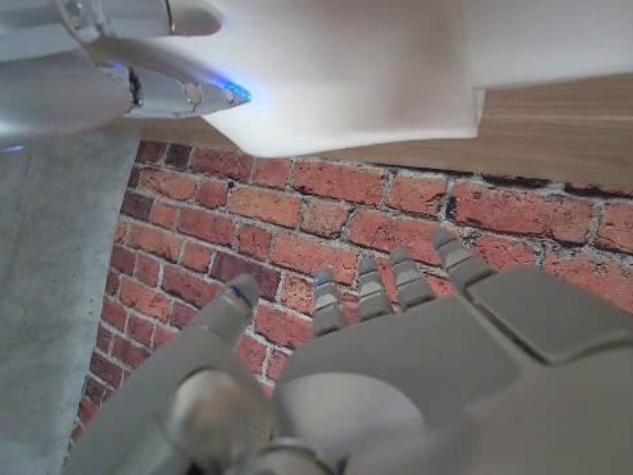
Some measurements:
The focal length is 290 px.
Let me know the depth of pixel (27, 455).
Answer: 31.8 in.
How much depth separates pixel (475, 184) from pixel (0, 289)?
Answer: 10.5 in.
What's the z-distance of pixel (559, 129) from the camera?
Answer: 10.9 in.
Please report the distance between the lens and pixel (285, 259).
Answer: 23.1 in.
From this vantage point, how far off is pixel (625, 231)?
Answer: 14.1 in.
